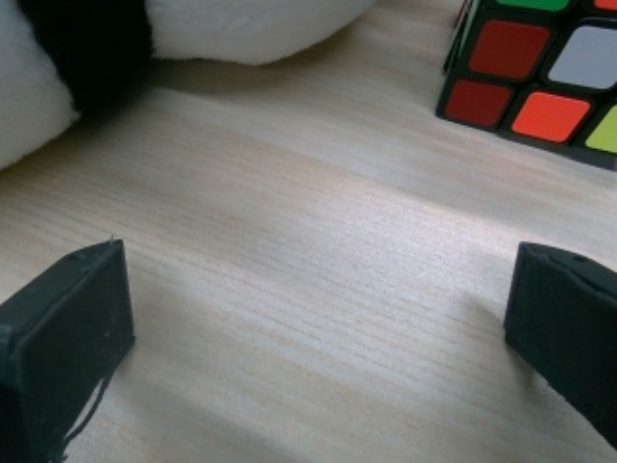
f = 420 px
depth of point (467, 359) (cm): 9.8
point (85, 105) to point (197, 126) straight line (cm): 3.5
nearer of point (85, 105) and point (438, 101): point (85, 105)
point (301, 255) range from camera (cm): 10.8
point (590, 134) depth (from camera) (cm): 11.6
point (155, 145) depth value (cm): 12.2
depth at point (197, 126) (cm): 12.6
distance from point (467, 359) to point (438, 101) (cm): 7.5
